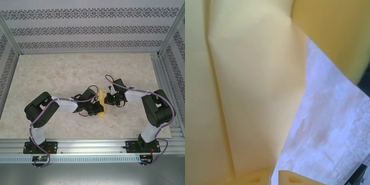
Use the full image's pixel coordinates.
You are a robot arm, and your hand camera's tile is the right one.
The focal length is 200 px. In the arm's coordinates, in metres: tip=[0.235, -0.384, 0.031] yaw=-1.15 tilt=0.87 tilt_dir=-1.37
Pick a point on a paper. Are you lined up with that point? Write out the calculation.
Paper: at (218, 99)
Where the gripper would land if lowered straight down: (255, 164)
Offset right in the picture ≈ -0.011 m
Offset up in the picture ≈ 0.043 m
Picture right, in the arm's axes = (cos(yaw), sin(yaw)) = (cos(-1.15), sin(-1.15)) = (0.408, -0.913)
Picture up, in the arm's axes = (-sin(yaw), cos(yaw)) = (0.913, 0.408)
Move = offset right × picture right + offset up × picture up = -0.011 × (0.408, -0.913) + 0.043 × (0.913, 0.408) = (0.035, 0.028) m
New position = tip + move = (0.235, -0.384) + (0.035, 0.028) = (0.270, -0.356) m
Length of the move = √(0.035² + 0.028²) = 0.045 m
Lined up (within 0.02 m)? 0.045 ≥ 0.02, so no
